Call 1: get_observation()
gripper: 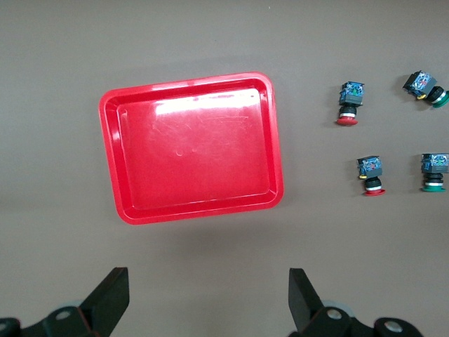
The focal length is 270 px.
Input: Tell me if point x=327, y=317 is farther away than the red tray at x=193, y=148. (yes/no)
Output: no
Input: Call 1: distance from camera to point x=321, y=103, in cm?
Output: 54.2cm
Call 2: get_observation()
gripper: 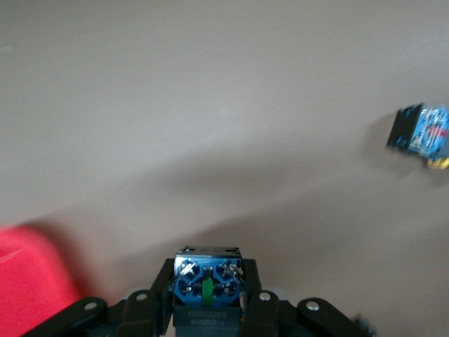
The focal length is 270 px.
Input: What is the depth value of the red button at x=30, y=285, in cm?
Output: 21.2cm
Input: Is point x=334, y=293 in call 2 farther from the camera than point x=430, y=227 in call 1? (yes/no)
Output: no
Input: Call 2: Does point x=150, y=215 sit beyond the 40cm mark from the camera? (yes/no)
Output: no
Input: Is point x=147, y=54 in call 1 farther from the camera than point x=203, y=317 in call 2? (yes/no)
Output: yes
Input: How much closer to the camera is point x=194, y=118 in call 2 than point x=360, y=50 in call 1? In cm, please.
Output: 31.6cm
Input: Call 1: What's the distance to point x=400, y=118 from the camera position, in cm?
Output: 55.1cm
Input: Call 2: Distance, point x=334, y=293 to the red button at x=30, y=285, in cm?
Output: 24.8cm
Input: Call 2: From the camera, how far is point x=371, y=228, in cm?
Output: 22.8cm
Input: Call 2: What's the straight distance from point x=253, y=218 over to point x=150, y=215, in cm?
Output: 8.3cm
